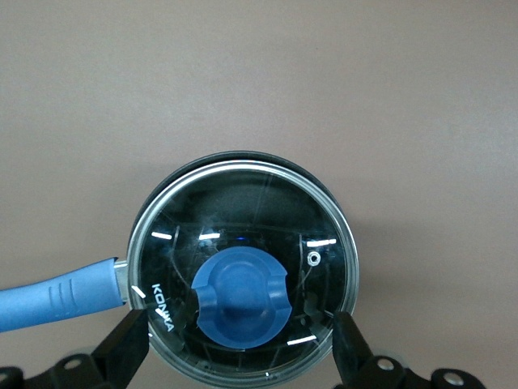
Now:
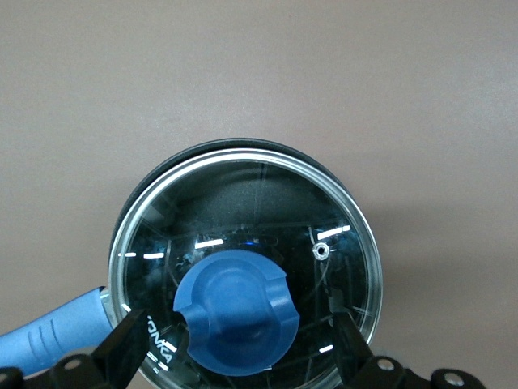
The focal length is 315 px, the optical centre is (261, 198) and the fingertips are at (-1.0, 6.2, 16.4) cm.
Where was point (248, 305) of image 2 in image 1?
[250, 293]
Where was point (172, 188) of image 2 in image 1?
[191, 185]
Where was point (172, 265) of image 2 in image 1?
[178, 248]
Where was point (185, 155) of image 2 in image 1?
[210, 159]
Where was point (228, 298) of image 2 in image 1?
[235, 285]
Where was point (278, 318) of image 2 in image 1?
[273, 307]
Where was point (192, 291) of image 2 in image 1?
[209, 274]
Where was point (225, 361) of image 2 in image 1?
[226, 335]
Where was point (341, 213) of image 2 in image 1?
[333, 228]
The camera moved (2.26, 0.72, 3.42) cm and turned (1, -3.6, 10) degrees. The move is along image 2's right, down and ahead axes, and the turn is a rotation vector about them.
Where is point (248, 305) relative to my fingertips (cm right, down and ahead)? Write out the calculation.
In image 1: (250, 293)
Lens distortion: small
Corrected for the turn = (250, 293) rotated by (-1, 3.6, -10) degrees = (287, 298)
Shift in x = 287 - 248 = 39 px
Pixels from centre = 287 - 261 = 26 px
Depth = (focal length * move right - pixels from centre * move ahead) / shift = (315 * 2.26 - 26 * 3.42) / 39 = (711.9 - 88.92) / 39 = 622.98 / 39 = 16.0 cm
Right of the camera = (x - centre x) * depth / focal length = (248 - 261) * 16.0 / 315 = -0.7 cm
Down from the camera = (y - centre y) * depth / focal length = (305 - 198) * 16.0 / 315 = 5.4 cm
Offset = (right, down, depth) - fingertips = (-0.7, 5.4, 16.0) - (-1.0, 6.2, 16.4) = (0.3, -0.8, -0.4) cm
Would the fingertips close on that exact spot? yes
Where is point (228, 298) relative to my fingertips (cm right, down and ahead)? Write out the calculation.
In image 1: (235, 285)
Lens distortion: small
Corrected for the turn = (235, 285) rotated by (-1, 3.6, -10) degrees = (271, 292)
Shift in x = 271 - 228 = 43 px
Pixels from centre = 271 - 261 = 10 px
Depth = (focal length * move right - pixels from centre * move ahead) / shift = (315 * 2.26 - 10 * 3.42) / 43 = (711.9 - 34.2) / 43 = 677.7 / 43 = 15.8 cm
Right of the camera = (x - centre x) * depth / focal length = (228 - 261) * 15.8 / 315 = -1.7 cm
Down from the camera = (y - centre y) * depth / focal length = (298 - 198) * 15.8 / 315 = 5.0 cm
Offset = (right, down, depth) - fingertips = (-1.7, 5.0, 15.8) - (-1.0, 6.2, 16.4) = (-0.7, -1.2, -0.6) cm
Would the fingertips close on that exact spot? maybe
